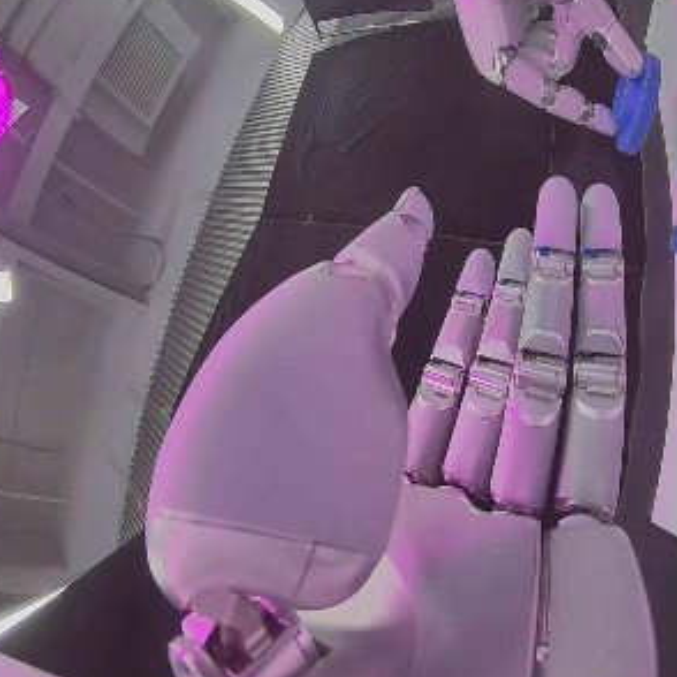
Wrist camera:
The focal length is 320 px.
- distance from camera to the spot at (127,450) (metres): 1.57
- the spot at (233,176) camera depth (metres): 1.54
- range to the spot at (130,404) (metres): 1.59
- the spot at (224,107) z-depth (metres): 1.74
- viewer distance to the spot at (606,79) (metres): 0.52
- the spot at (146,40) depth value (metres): 1.36
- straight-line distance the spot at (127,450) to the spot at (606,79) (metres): 2.47
